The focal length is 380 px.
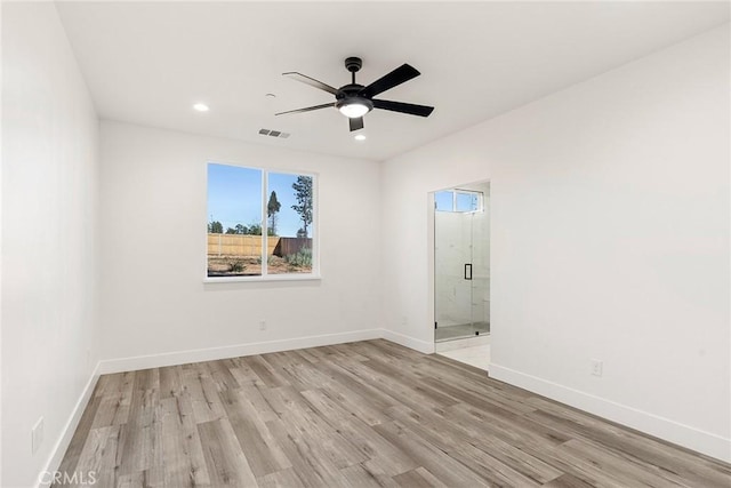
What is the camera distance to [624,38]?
103 inches

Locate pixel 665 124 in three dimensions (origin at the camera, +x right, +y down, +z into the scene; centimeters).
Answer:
(219, -88, 277)

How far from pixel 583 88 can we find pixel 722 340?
217cm

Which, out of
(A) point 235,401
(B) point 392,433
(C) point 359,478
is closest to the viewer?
(C) point 359,478

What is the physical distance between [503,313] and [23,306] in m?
3.79

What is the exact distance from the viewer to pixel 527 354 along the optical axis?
373 centimetres

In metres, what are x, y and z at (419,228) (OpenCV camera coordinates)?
(0.75, -0.22, 5.26)

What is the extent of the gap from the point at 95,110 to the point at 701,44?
5234 mm

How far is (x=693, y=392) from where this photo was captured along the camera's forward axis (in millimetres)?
2598

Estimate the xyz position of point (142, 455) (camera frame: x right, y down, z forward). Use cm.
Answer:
(-148, 140, 251)

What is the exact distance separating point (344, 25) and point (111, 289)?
3.76 metres

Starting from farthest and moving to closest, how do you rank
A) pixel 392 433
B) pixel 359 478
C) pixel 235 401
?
1. pixel 235 401
2. pixel 392 433
3. pixel 359 478

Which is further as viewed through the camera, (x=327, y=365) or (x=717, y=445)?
(x=327, y=365)

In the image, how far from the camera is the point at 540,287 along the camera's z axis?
3.62 meters

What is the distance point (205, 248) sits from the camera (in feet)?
15.6

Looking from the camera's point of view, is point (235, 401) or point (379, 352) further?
point (379, 352)

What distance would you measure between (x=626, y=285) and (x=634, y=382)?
2.43ft

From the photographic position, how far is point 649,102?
9.38ft

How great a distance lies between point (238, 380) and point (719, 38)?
4.84m

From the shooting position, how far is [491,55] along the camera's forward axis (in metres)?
2.86

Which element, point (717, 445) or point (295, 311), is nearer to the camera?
point (717, 445)

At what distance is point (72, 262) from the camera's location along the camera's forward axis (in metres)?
2.84

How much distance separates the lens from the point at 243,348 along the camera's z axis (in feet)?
16.1
